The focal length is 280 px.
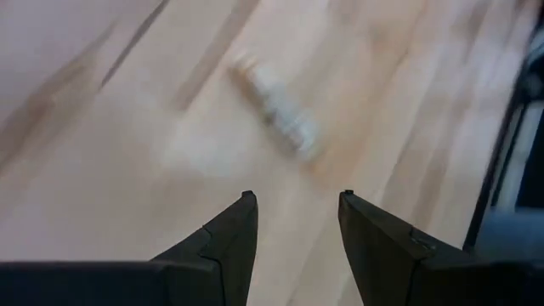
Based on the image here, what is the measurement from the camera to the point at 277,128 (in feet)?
0.647

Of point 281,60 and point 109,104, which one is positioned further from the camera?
point 281,60

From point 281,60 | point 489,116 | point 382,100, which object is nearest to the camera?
point 281,60

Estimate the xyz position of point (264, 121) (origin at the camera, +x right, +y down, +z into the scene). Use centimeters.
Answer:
(-0.7, -2.4, 19.3)

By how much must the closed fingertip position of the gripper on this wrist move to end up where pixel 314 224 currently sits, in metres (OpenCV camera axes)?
(0.021, 0.035, 0.106)

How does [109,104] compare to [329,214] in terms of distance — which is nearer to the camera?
[109,104]

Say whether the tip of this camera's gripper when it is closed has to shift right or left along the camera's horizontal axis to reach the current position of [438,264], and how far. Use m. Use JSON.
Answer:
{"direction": "right", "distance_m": 0.023}

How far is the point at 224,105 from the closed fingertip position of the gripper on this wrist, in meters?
0.097

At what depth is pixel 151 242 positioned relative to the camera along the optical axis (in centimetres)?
16.2

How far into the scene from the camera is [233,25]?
0.180m

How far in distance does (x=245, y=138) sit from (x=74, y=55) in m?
0.104

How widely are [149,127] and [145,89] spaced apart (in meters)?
0.022

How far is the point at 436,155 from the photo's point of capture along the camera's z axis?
0.930ft

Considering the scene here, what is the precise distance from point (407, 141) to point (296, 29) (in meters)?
0.149

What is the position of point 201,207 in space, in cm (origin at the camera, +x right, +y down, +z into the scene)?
(-4.6, 3.3, 17.5)

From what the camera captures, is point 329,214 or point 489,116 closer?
point 329,214

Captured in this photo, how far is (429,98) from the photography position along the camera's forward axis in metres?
0.276

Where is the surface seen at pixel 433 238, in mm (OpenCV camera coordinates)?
(40, 21, 69)

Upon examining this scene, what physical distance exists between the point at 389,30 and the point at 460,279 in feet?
0.828

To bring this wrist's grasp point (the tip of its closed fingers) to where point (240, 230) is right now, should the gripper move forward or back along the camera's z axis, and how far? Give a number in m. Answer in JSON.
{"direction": "back", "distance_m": 0.036}

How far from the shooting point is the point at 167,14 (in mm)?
162

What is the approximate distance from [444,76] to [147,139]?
0.292 meters

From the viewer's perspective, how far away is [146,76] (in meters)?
0.158

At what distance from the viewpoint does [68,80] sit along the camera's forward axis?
0.141 metres

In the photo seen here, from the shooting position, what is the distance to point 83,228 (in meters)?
0.146

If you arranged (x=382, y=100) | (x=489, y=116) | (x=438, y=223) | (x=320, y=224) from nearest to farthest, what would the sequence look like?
(x=320, y=224), (x=382, y=100), (x=438, y=223), (x=489, y=116)

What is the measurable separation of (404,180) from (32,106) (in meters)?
0.278
